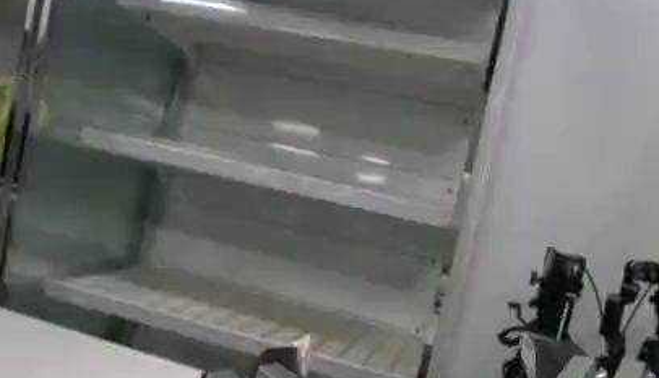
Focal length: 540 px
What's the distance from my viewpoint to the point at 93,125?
143 cm, roughly.
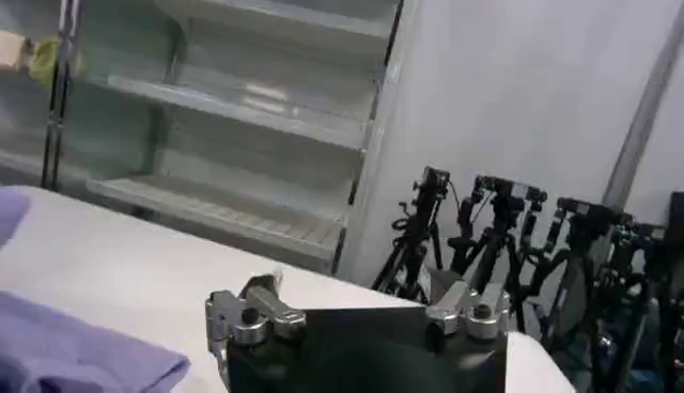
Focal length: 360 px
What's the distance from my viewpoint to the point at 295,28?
120 cm, roughly.
